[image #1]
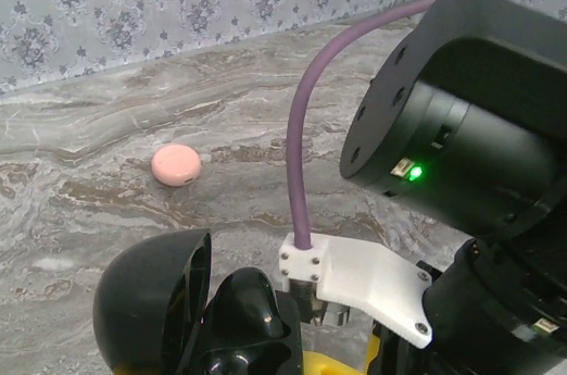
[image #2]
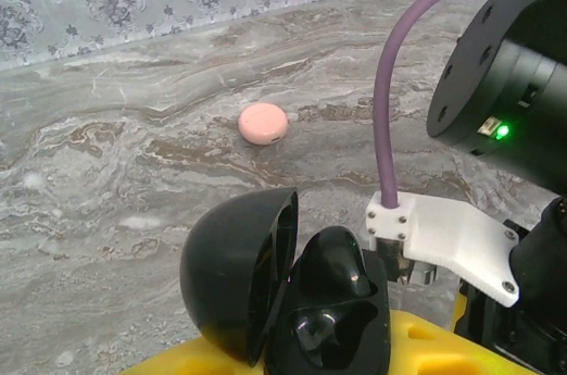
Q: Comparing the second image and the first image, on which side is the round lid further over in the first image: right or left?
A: left
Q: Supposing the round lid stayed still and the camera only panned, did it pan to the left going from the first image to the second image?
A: yes
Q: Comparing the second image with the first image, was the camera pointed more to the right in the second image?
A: no
